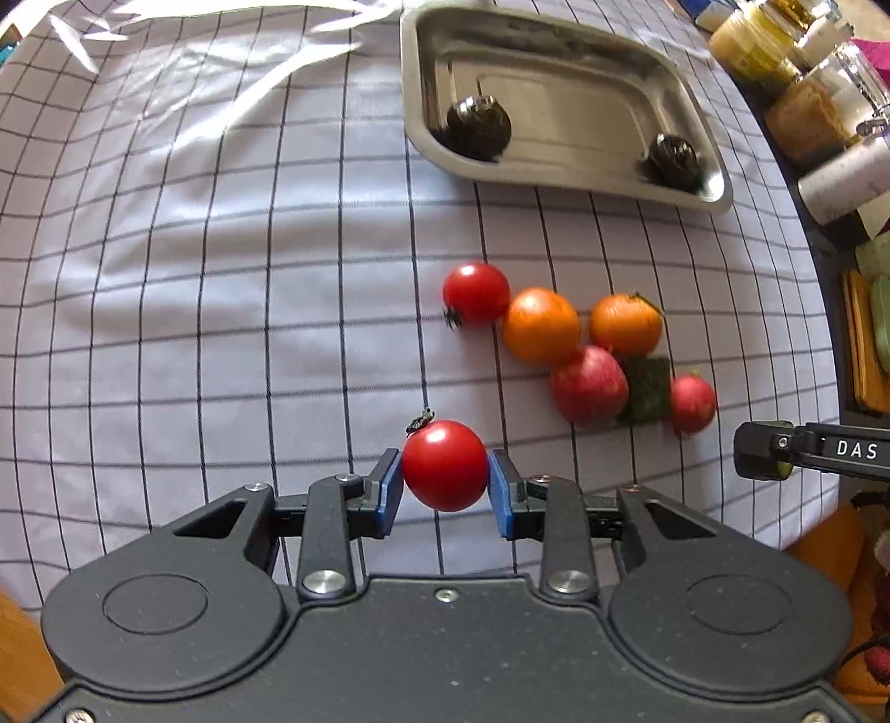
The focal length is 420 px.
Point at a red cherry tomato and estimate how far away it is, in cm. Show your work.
Position in the image: (474, 290)
Opposite edges: (442, 295), (509, 291)
Apparent size = sqrt((509 - 442)^2 + (295 - 291)^2) = 67 px
True size: about 3.4 cm
Depth = focal length * true size / apparent size = 420 * 3.4 / 67 = 21.3 cm
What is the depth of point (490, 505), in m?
0.213
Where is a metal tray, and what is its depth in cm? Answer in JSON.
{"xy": [585, 96], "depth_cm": 27.6}
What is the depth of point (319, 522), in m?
0.079
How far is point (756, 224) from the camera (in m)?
0.296
